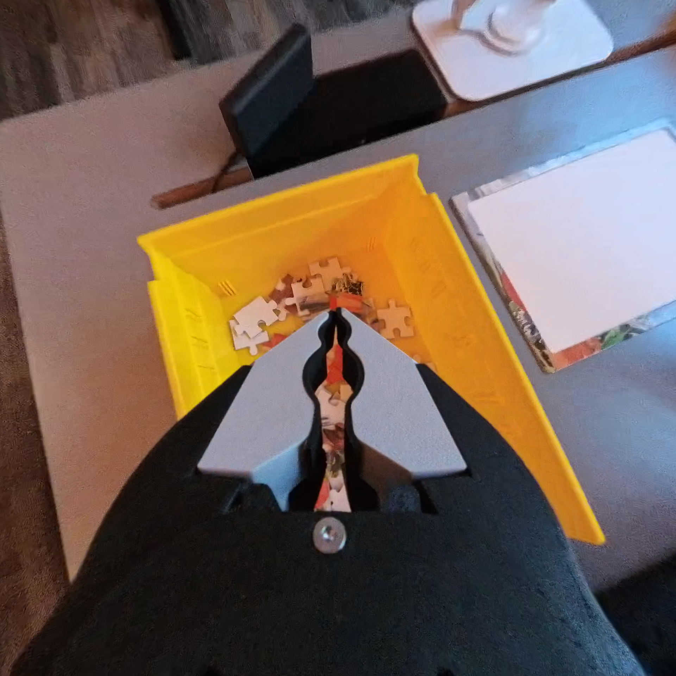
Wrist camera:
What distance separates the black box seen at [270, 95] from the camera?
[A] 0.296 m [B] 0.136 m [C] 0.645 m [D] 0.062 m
A
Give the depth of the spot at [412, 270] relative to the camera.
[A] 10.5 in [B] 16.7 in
A
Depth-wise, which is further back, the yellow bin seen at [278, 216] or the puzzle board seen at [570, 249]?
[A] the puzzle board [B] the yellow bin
A
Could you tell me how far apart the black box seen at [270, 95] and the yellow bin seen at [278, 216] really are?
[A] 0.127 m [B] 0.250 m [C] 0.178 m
C
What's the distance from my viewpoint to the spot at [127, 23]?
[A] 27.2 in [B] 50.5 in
B
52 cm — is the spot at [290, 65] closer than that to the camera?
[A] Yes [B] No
A
